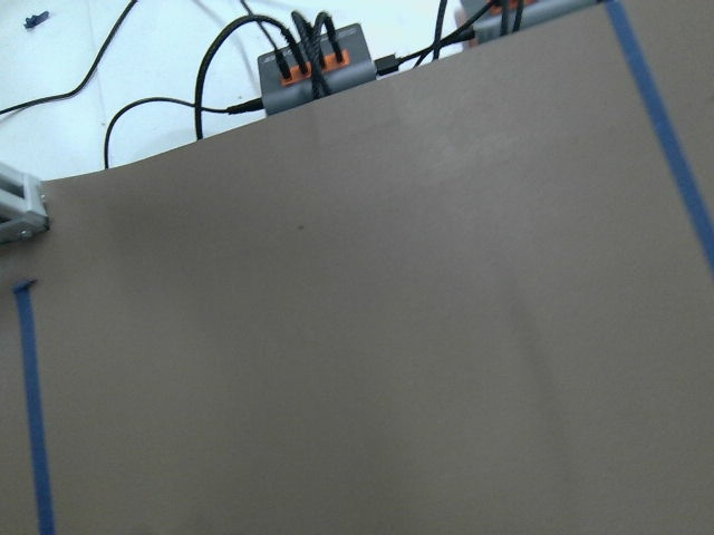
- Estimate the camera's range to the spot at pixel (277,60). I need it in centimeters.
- 37.9 centimeters
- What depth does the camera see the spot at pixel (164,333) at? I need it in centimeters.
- 32.4 centimeters
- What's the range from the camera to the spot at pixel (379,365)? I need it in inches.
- 12.0 inches
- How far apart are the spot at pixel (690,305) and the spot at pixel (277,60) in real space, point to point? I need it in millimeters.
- 315 millimeters
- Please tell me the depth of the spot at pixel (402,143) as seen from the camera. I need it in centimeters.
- 33.1 centimeters
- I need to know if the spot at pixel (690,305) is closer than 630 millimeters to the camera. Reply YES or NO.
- YES
